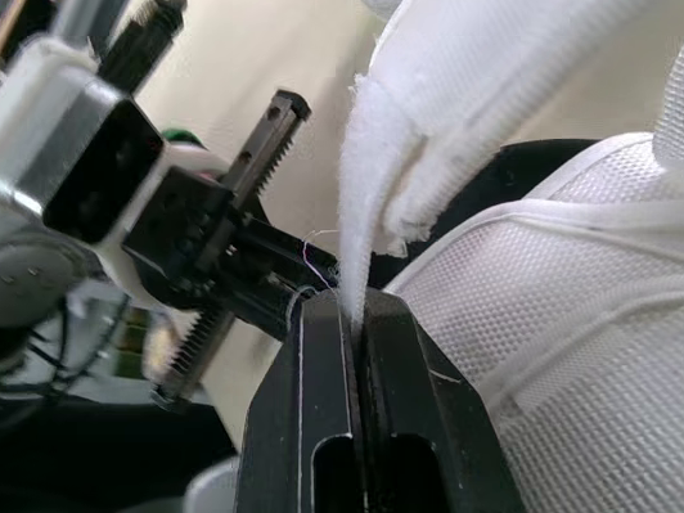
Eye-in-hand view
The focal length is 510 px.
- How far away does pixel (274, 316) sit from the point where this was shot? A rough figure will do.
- 0.16 meters
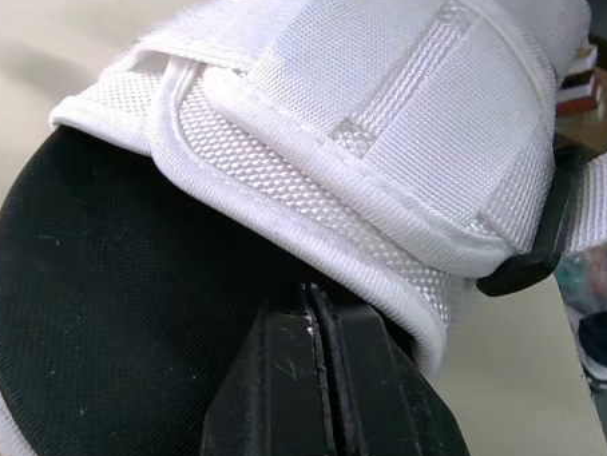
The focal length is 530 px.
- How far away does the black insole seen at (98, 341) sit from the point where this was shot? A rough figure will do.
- 0.09 meters
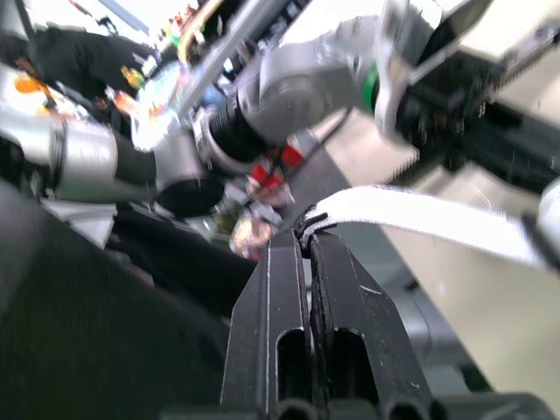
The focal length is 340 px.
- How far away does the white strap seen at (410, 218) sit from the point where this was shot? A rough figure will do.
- 0.08 meters
